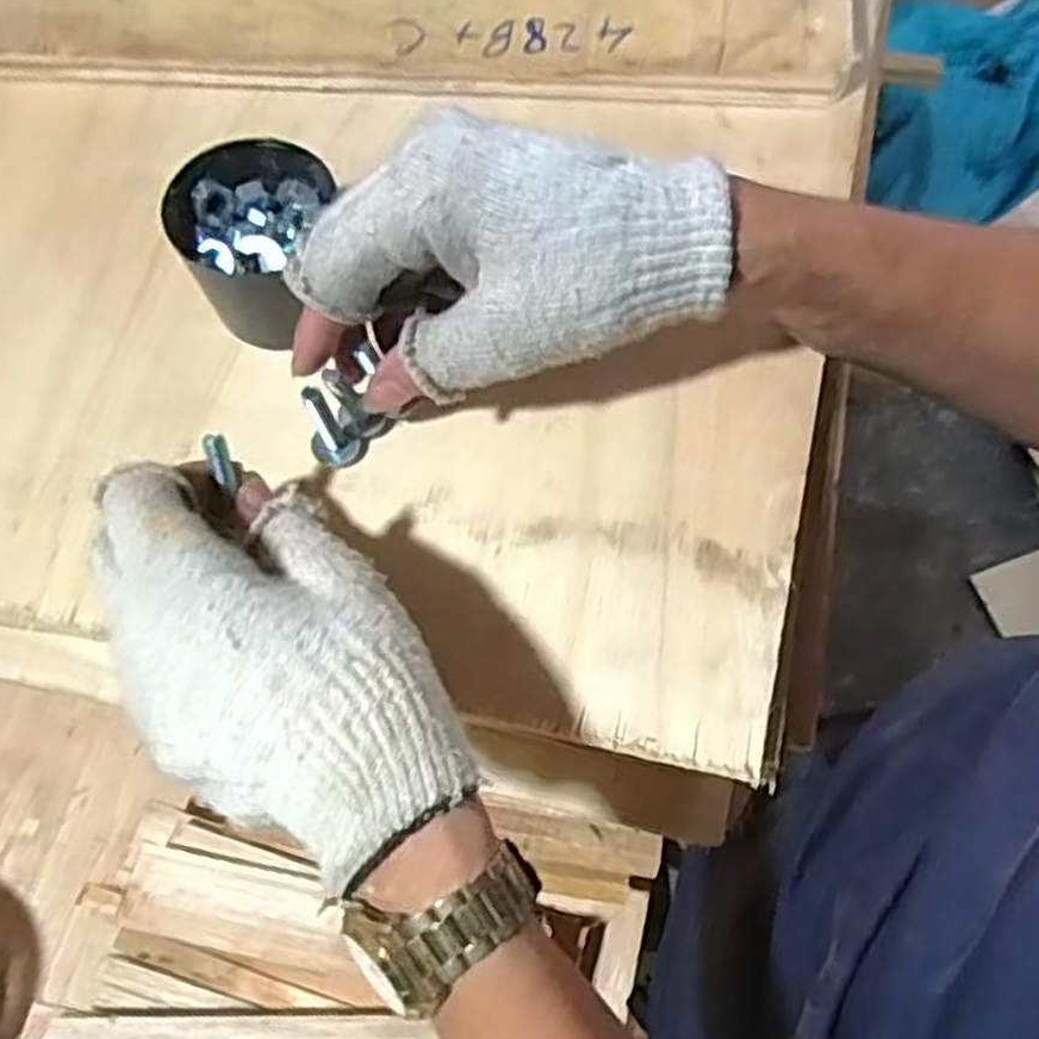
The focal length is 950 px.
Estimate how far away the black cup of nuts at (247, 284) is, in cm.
37.2
